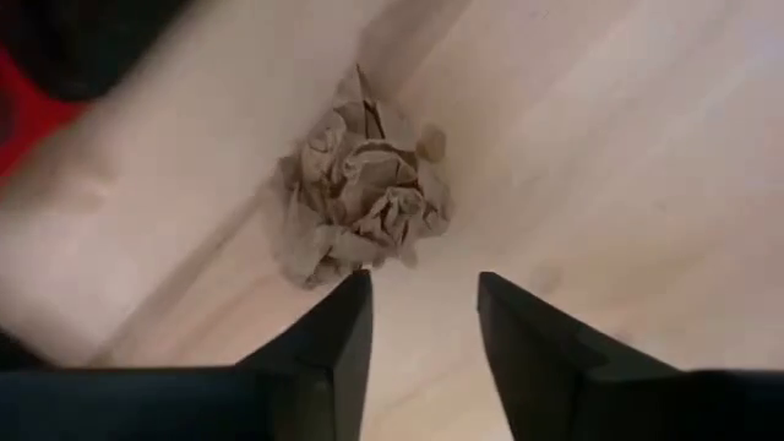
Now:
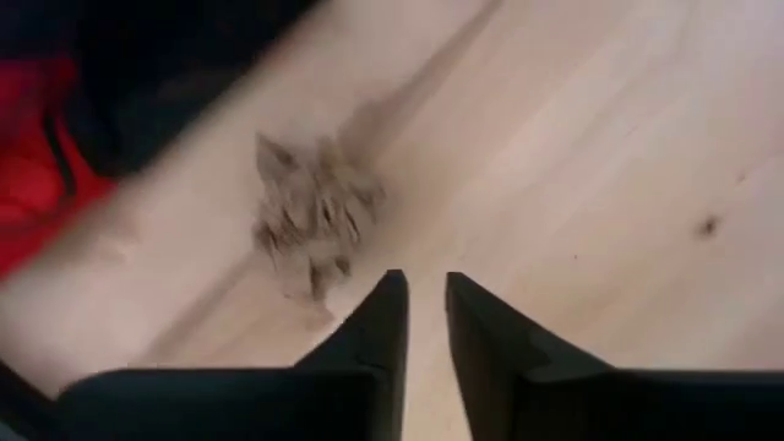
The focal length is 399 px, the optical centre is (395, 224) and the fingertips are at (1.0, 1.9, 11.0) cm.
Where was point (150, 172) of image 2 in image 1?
[122, 93]
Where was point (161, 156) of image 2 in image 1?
[132, 75]
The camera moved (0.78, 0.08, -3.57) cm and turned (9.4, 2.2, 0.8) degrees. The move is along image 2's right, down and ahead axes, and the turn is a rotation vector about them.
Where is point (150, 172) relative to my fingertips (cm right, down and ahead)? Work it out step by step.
Same point in image 1: (122, 93)
Lens distortion: small
With the camera's turn undone = (122, 93) rotated by (-9.4, -2.2, -0.8) degrees = (109, 164)
Shift in x = 109 − 150 = -41 px
Pixels from centre = 109 − 395 = -286 px
Depth = (focal length × move right − pixels from centre × move ahead) / shift = (399 × 0.78 − (-286) × (-3.57)) / (-41) = (311.22 − 1021.02) / (-41) = -709.8 / (-41) = 17.3 cm
Right of the camera ≈ -10.8 cm
Down from the camera ≈ -2.3 cm
From the fingertips = (right, down, depth) − fingertips = (-10.8, -2.3, 17.3) − (1.0, 1.9, 11.0) = (-11.8, -4.2, 6.3) cm
Would closing now pinch that exact spot? no
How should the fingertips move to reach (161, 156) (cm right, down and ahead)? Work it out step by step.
Same point in image 1: (132, 75)
Lens distortion: small
With the camera's turn undone = (132, 75) rotated by (-9.4, -2.2, -0.8) degrees = (121, 147)
Shift in x = 121 − 161 = -40 px
Pixels from centre = 121 − 395 = -274 px
Depth = (focal length × move right − pixels from centre × move ahead) / shift = (399 × 0.78 − (-274) × (-3.57)) / (-40) = (311.22 − 978.18) / (-40) = -666.96 / (-40) = 16.7 cm
Right of the camera = (x − centre x) × depth / focal length = (161 − 395) × 16.7 / 399 = -9.8 cm
Down from the camera = (y − centre y) × depth / focal length = (156 − 224) × 16.7 / 399 = -2.8 cm
From the fingertips = (right, down, depth) − fingertips = (-9.8, -2.8, 16.7) − (1.0, 1.9, 11.0) = (-10.8, -4.7, 5.7) cm
Would closing now pinch that exact spot? no
